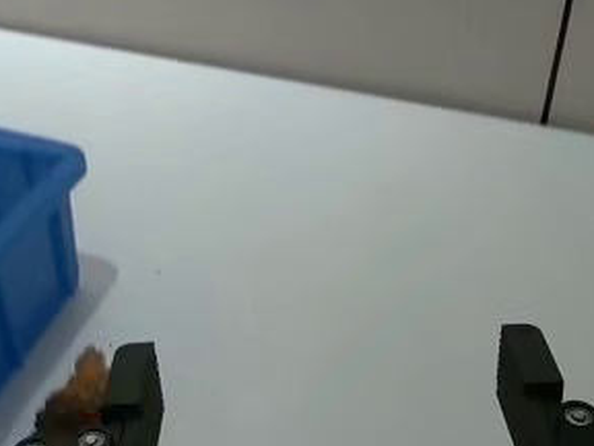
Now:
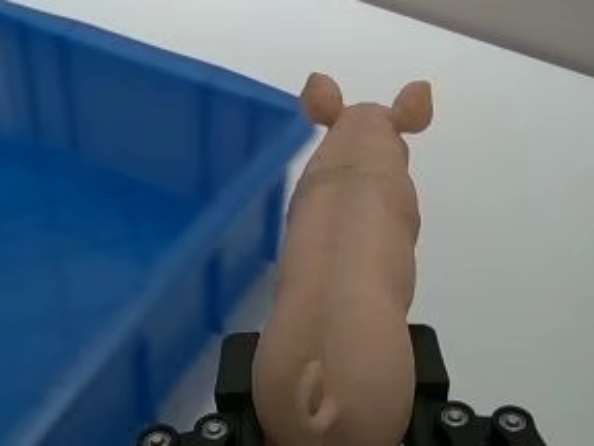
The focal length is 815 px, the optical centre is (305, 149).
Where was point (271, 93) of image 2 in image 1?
[41, 143]
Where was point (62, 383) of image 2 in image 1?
out of view
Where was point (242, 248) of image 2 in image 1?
[30, 282]
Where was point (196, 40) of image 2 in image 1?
out of view
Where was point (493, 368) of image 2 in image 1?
[275, 354]
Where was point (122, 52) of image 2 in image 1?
out of view
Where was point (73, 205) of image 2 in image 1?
out of view
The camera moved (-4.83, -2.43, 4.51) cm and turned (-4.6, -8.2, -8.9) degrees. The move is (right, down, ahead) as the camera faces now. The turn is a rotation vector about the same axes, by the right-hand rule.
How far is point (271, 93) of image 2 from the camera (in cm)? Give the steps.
Same point in image 1: (41, 143)
Lens distortion: small
With the camera's turn undone = (41, 143) rotated by (4.6, 8.2, 8.9) degrees = (172, 48)
Shift in x = 172 − 271 = -99 px
Pixels from centre = 172 − 305 = -133 px
Depth = (focal length × move right − pixels from centre × move ahead) ÷ shift = (815 × (-4.83) − (-133) × 4.51) ÷ (-99) = (-3936.45 − (-599.83)) ÷ (-99) = -3336.62 ÷ (-99) = 33.7 cm
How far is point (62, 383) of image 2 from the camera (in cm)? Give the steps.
Same point in image 1: out of view, so can't triangulate
Depth by eye ≈ 21.9 cm
